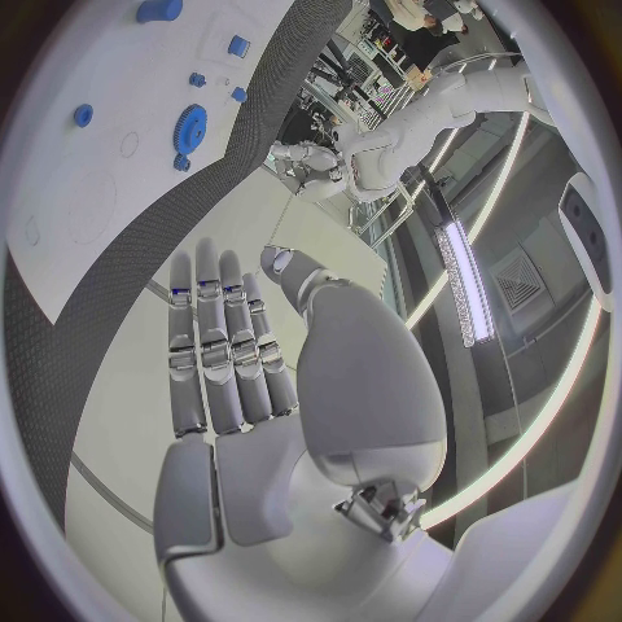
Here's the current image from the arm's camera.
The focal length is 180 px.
How far does the spot at pixel (233, 236) lie from the point of view of this shot?

Roughly 1.13 meters from the viewpoint.

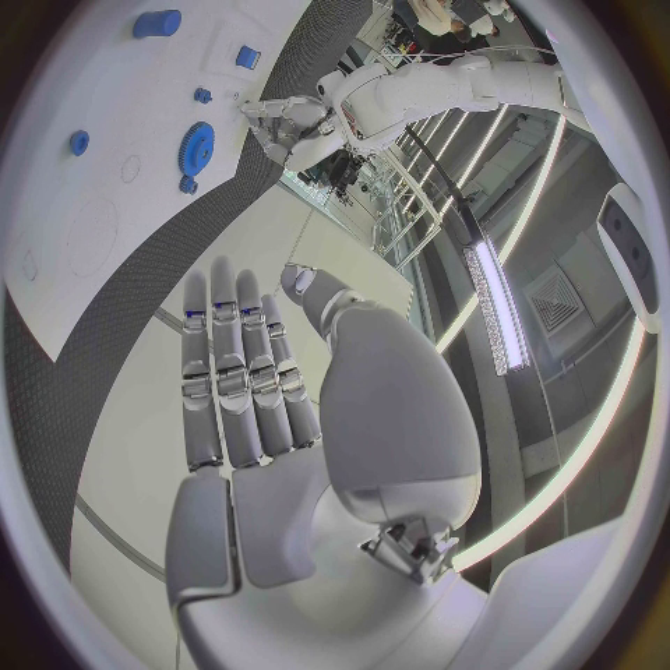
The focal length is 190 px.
How far does the spot at pixel (296, 236) lie from the point of view of this shot?

Roughly 1.23 meters from the viewpoint.

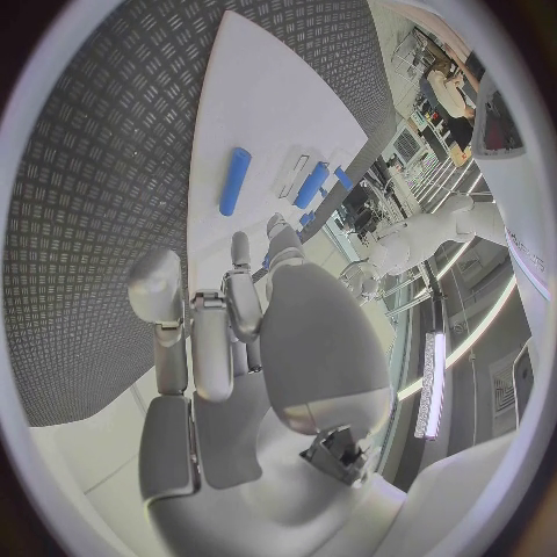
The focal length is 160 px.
How far does the spot at pixel (304, 210) lie from the point of view of this shot?

Roughly 0.33 meters from the viewpoint.

